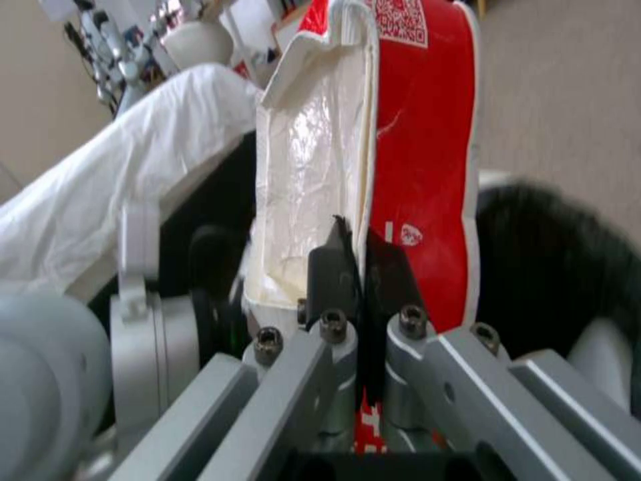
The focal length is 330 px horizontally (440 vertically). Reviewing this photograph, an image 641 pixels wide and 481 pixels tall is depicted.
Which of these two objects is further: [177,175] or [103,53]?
[103,53]

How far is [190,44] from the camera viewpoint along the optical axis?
9.510 ft

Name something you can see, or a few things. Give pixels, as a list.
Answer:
- black liner [554, 266]
- packet [420, 154]

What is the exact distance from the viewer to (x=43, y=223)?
0.704m

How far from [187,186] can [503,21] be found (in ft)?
4.757

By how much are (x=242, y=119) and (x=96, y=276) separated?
507 mm

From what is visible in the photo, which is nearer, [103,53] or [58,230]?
[58,230]

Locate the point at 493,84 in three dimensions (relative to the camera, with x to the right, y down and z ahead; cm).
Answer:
(60.9, -41.0, 116.3)

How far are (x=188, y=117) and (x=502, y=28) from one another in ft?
4.418

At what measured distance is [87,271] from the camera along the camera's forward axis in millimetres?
750

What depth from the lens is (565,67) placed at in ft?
3.334

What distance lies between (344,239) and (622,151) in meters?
0.899

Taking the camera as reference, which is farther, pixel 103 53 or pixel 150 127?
pixel 103 53

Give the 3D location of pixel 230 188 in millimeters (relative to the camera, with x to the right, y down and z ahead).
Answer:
(-286, -114, 997)

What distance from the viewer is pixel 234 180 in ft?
3.294

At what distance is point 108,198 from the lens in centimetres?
78.0

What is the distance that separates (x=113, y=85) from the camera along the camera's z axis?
2476 mm

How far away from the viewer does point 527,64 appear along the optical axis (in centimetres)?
113.9
